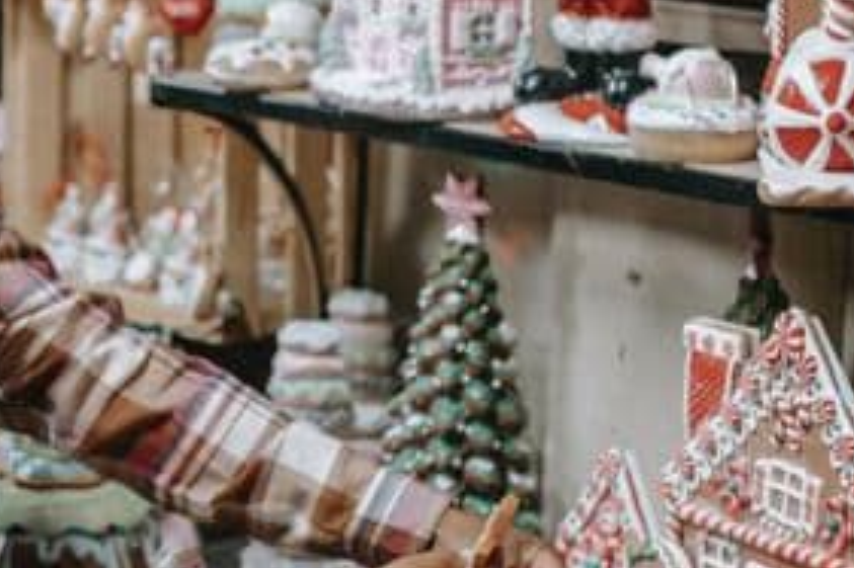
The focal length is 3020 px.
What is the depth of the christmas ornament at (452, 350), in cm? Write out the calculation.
Endpoints: (456, 173), (521, 526)
Physical span ≈ 32.3 cm
Span in the image = √((521 - 456)² + (526 - 173)²) = 359 px
Depth = focal length × physical span / span in the image = 3020 × 32.3 / 359 = 271.7 cm
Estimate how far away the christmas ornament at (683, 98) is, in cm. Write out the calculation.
Endpoints: (625, 118), (757, 118)
Physical span ≈ 10.2 cm
Span in the image = 757 - 625 = 132 px
Depth = focal length × physical span / span in the image = 3020 × 10.2 / 132 = 233.4 cm
